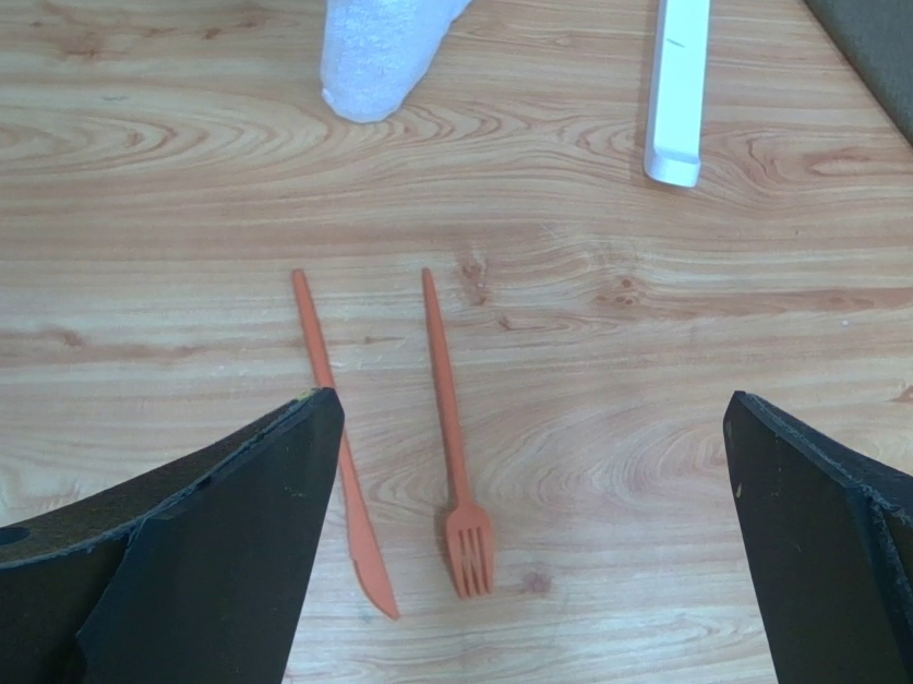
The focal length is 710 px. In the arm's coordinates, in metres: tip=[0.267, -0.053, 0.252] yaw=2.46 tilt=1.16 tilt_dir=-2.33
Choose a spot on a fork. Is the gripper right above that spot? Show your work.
Fork: pixel (452, 427)
Where the gripper would land: (452, 475)
Offset right in the image: about -0.002 m
Offset up in the image: about 0.024 m
Image right, in the arm's axes = (cos(yaw), sin(yaw)) = (cos(2.46), sin(2.46)) = (-0.777, 0.630)
Image up, in the arm's axes = (-sin(yaw), cos(yaw)) = (-0.630, -0.777)
Move = offset right * image right + offset up * image up = -0.002 * (-0.777, 0.630) + 0.024 * (-0.630, -0.777) = (-0.014, -0.020) m
Target = tip + move = (0.267, -0.053) + (-0.014, -0.020) = (0.253, -0.073) m
Distance to move = sqrt((-0.014)^2 + (-0.020)^2) = 0.024 m
Lined up (within 0.02 m)? 0.024 >= 0.02, so no
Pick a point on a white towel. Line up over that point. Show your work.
White towel: pixel (401, 1)
Where the gripper would land: (452, 475)
Offset right in the image: about -0.038 m
Offset up in the image: about 0.188 m
Image right, in the arm's axes = (cos(yaw), sin(yaw)) = (cos(2.46), sin(2.46)) = (-0.777, 0.630)
Image up, in the arm's axes = (-sin(yaw), cos(yaw)) = (-0.630, -0.777)
Move = offset right * image right + offset up * image up = -0.038 * (-0.777, 0.630) + 0.188 * (-0.630, -0.777) = (-0.089, -0.170) m
Target = tip + move = (0.267, -0.053) + (-0.089, -0.170) = (0.178, -0.223) m
Distance to move = sqrt((-0.089)^2 + (-0.170)^2) = 0.192 m
Lined up already (within 0.02 m)? 0.192 >= 0.02, so no
